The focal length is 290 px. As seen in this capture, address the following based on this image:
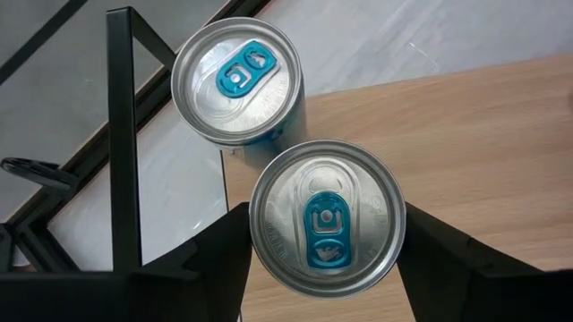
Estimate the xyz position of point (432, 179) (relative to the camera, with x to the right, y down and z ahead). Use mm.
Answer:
(114, 12, 228)

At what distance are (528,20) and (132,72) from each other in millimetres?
360

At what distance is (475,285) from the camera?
0.06m

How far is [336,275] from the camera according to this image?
0.09m

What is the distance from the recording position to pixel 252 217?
0.10 metres

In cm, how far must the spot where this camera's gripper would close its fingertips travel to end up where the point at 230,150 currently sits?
4.5

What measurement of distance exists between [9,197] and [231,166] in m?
0.25

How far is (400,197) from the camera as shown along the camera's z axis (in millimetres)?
92

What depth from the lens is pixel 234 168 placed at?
0.799 ft

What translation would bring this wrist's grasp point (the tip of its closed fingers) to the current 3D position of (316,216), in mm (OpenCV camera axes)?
(-1, -2, -16)

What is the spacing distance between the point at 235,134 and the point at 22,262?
0.995 ft

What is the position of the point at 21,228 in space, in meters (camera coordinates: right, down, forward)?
(-0.260, 0.063, 0.278)

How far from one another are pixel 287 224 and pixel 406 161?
0.547ft

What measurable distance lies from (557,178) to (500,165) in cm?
4.2

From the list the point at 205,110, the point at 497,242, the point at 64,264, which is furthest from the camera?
the point at 64,264

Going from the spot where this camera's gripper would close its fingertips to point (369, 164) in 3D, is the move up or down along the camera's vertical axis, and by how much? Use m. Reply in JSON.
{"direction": "up", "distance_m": 0.019}

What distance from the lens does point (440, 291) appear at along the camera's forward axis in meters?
0.07

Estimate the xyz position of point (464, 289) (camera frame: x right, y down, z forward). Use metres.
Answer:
(0.037, 0.027, 0.061)

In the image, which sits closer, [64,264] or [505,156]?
[505,156]

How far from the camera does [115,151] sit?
0.11 m

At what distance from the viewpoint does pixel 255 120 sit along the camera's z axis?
11.0 cm

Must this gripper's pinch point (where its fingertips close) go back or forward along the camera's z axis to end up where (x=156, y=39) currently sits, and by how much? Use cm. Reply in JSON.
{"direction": "forward", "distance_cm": 3.4}

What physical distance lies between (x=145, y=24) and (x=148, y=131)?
192 millimetres

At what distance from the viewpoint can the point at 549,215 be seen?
8.54 inches

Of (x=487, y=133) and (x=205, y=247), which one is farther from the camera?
(x=487, y=133)

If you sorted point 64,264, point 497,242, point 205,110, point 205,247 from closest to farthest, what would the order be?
point 205,247, point 205,110, point 497,242, point 64,264

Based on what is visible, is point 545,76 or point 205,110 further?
point 545,76
